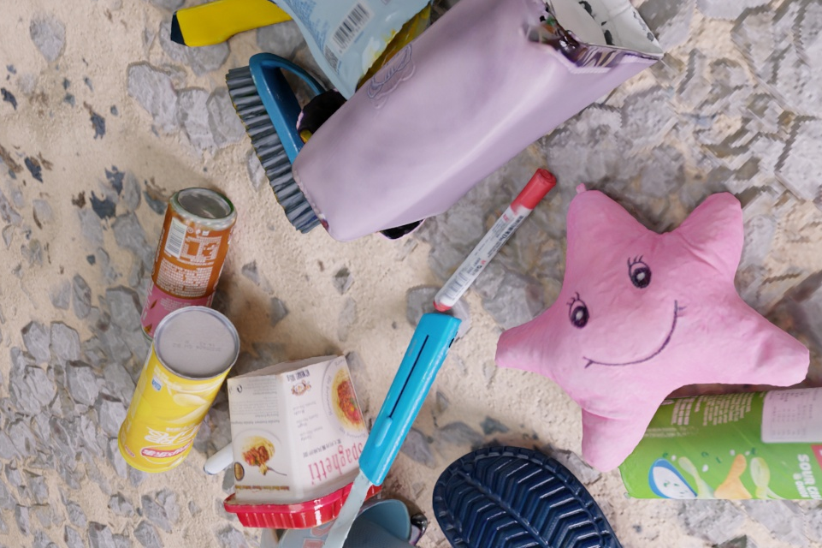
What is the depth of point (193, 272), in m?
0.678
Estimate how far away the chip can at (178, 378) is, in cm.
72.0
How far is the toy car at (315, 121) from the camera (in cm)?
58.7
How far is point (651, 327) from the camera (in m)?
0.475
